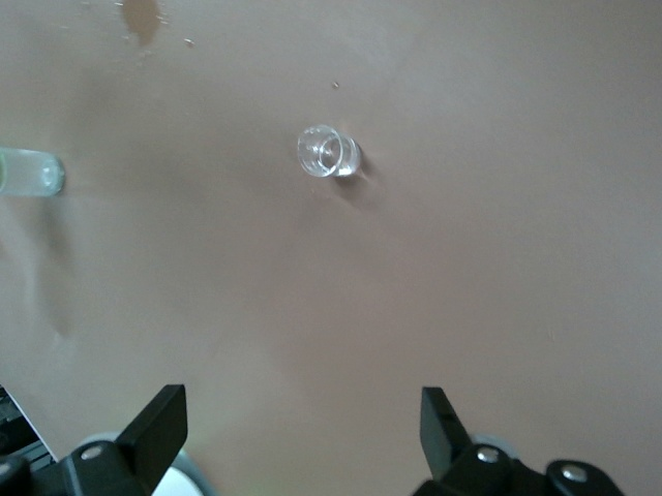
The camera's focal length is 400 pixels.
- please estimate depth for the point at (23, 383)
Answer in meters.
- Roughly 0.752 meters from the viewpoint.
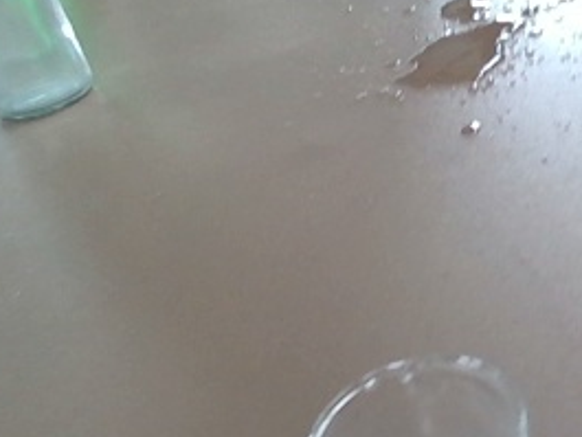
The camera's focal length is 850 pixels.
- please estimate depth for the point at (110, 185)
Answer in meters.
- Roughly 0.491 meters from the viewpoint.
